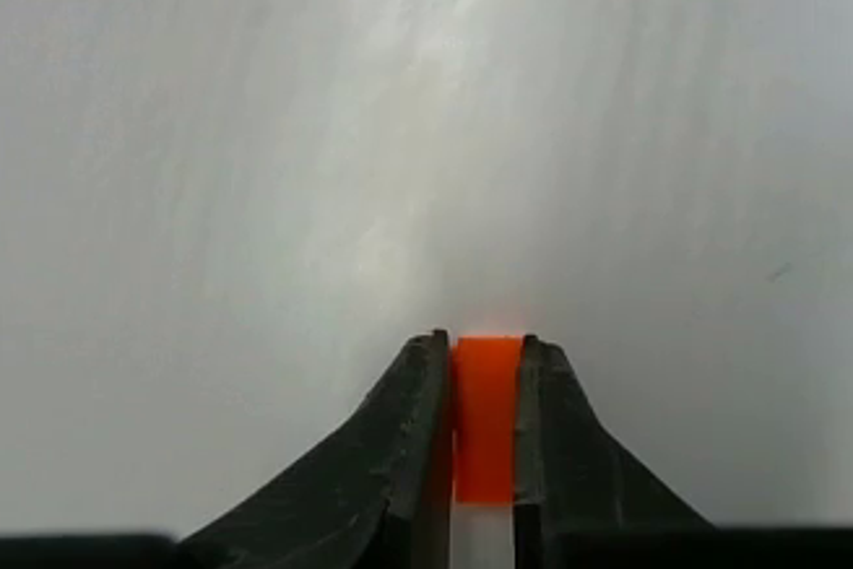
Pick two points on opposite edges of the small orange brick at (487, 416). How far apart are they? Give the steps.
Physical size ≈ 2.4 cm
Edges: (487, 336), (487, 505)
Size in the image = 505 - 336 = 169 px
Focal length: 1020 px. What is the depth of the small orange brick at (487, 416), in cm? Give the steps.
Distance = focal length · physical size / size in the image = 1020 · 2.4 / 169 = 14.5 cm
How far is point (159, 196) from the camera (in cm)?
15.1
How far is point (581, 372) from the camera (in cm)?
15.2
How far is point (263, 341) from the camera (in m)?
0.151
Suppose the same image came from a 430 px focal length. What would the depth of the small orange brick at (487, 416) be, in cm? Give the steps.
Distance = focal length · physical size / size in the image = 430 · 2.4 / 169 = 6.1 cm
